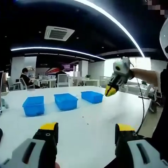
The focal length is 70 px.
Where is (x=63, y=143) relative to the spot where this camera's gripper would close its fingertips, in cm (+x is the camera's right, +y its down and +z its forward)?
(-5.9, 10.7, 3.6)

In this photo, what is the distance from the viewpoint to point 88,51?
164.89 inches

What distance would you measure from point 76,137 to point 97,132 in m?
0.075

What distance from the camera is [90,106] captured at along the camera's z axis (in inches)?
17.98

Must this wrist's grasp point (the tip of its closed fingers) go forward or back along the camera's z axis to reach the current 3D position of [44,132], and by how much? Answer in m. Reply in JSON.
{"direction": "back", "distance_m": 0.051}

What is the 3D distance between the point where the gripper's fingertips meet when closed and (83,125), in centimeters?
16.6

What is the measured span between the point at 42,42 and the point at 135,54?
501.2cm

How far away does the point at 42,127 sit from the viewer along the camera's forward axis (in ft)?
0.245

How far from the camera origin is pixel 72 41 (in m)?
2.929

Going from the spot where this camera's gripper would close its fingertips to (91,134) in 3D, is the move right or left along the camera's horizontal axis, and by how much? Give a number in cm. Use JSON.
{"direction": "right", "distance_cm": 2.5}

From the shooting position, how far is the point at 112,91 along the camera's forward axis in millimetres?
297

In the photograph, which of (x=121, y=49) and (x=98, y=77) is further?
(x=98, y=77)

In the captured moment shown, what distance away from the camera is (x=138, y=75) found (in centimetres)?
32.2

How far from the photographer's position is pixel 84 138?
7.25 inches

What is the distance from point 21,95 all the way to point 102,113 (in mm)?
780

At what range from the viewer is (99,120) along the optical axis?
0.971 feet

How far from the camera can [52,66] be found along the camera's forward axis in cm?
493.9

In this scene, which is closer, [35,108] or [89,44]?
[35,108]

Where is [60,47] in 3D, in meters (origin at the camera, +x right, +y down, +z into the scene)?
(-1.268, -1.936, 3.466)

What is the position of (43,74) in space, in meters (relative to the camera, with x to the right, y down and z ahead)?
(-2.856, -0.765, 4.702)

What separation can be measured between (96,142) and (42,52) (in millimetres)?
5176

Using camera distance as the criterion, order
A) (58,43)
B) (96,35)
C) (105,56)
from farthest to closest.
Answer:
(105,56) → (58,43) → (96,35)

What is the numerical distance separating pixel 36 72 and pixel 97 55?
14.424ft

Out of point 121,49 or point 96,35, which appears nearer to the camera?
point 96,35

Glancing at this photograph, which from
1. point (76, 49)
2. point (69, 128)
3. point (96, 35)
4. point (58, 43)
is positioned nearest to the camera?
point (69, 128)

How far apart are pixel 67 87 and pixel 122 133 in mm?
1120

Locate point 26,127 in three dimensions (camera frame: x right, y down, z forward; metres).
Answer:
(-0.225, 0.158, 0.181)
